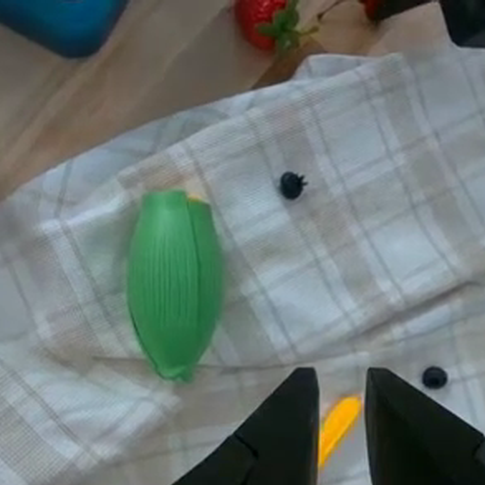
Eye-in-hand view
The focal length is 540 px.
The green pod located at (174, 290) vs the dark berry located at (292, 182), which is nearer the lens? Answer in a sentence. Measured from the camera, the closer of the green pod located at (174, 290) and the dark berry located at (292, 182) is the green pod.
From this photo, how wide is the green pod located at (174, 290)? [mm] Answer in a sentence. In reality, the green pod located at (174, 290) is 44mm wide.
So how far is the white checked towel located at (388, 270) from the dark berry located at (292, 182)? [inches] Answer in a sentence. As the crow flies, the white checked towel located at (388, 270) to the dark berry located at (292, 182) is 3.2in.
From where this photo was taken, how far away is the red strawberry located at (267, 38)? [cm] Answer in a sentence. The distance between the lens and the red strawberry located at (267, 38) is 32.5cm.
